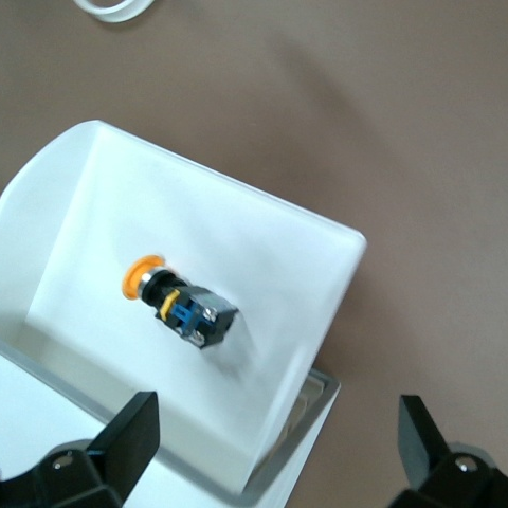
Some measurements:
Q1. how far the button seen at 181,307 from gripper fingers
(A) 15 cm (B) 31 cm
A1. A

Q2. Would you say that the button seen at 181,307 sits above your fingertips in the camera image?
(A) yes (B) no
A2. A

